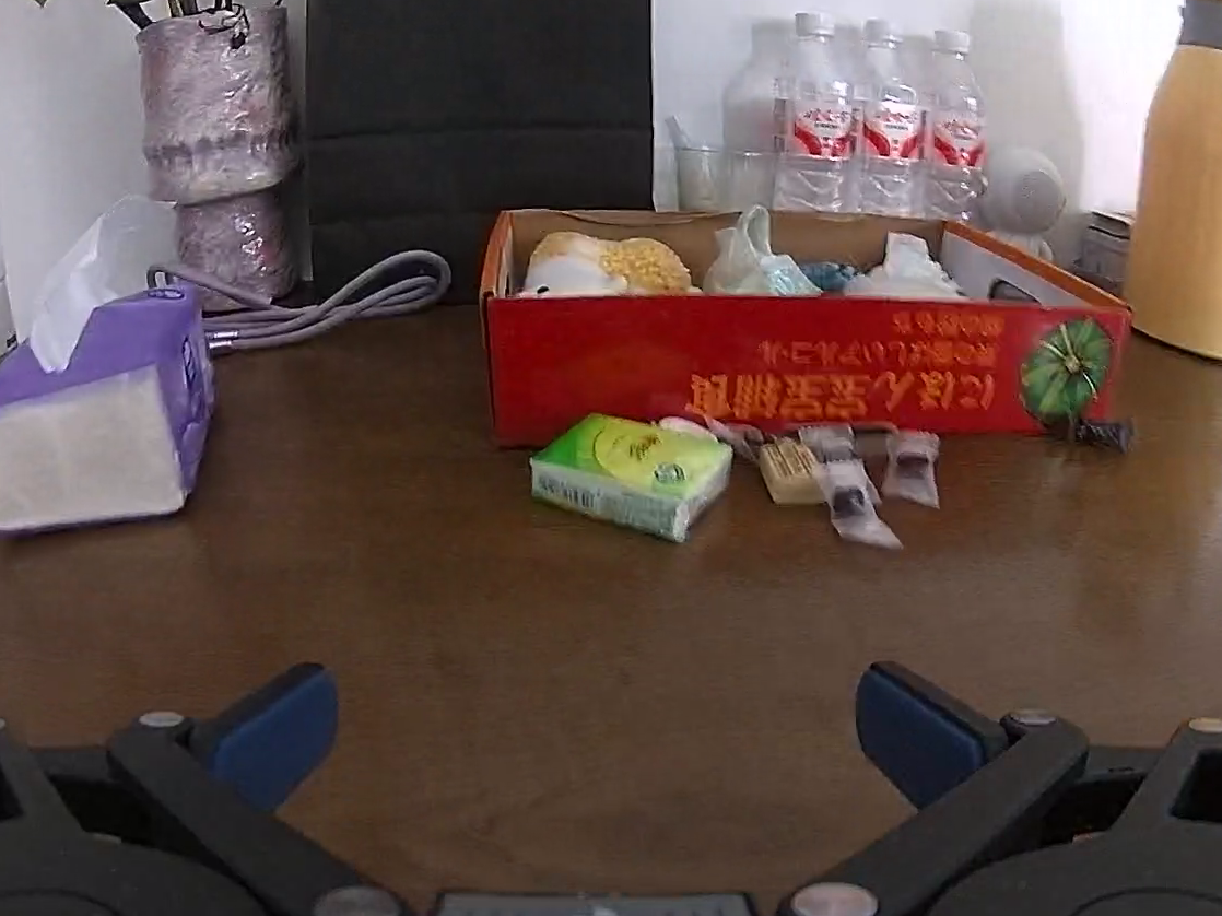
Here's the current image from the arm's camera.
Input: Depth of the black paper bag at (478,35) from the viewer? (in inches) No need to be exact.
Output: 20 inches
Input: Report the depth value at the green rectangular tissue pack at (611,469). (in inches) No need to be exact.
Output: 12 inches
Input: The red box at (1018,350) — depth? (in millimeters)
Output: 353 millimeters
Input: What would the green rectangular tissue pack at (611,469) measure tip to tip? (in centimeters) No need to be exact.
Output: 7 centimeters
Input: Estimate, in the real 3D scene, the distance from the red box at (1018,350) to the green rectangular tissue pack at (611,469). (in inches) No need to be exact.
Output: 8 inches
